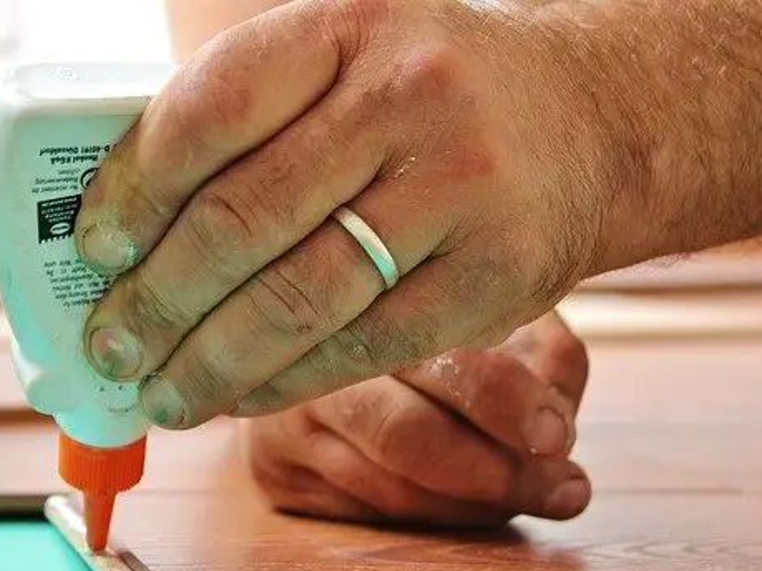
The orange nozzle has a depth from the camera of 0.559 m.
The estimated depth of the silver ring on finger from the camera is 0.492 m.
The white plastic bottle at <50, 268> sits 0.505 m from the camera.
